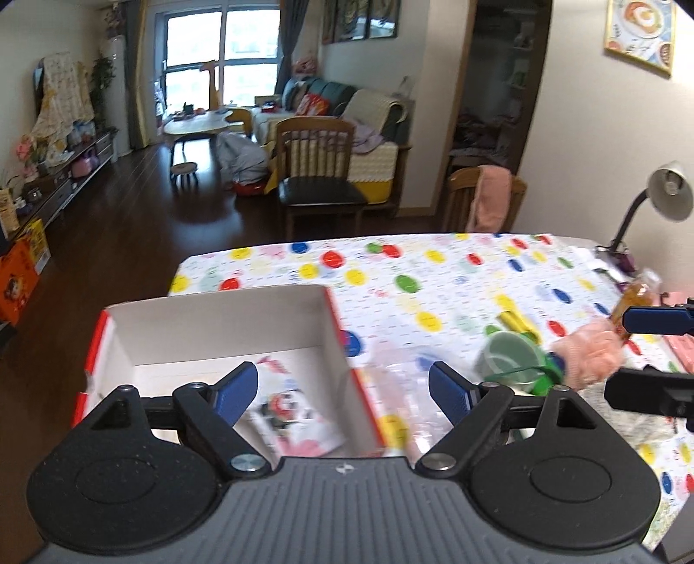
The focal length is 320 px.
Input: Depth reading at the point at (283,352) in metres? Just the number.
Output: 0.43
Input: Measure the point at (207,158) to the point at (164,48), straight line. Report lengths in metres. Just the number.
Output: 2.22
Input: How much more distant from the viewpoint is the point at (207,158) than the point at (528,227) in metres? Just the number.
Output: 1.96
Input: please estimate depth for the point at (283,385)
Report lengths in metres. Just the number.
Output: 0.34
Input: Depth estimate for the point at (222,72), please. Report lengths in metres. Just the number.
Output: 3.69
